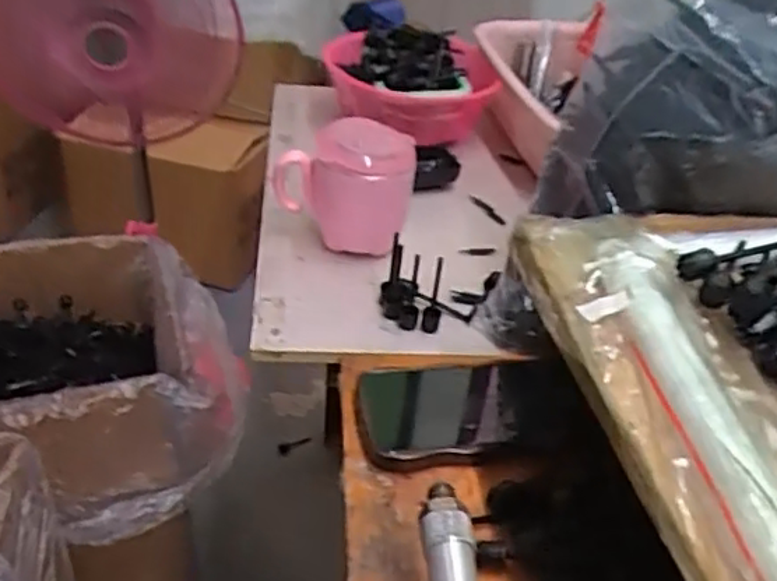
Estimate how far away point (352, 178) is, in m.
0.615
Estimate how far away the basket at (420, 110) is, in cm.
83.7
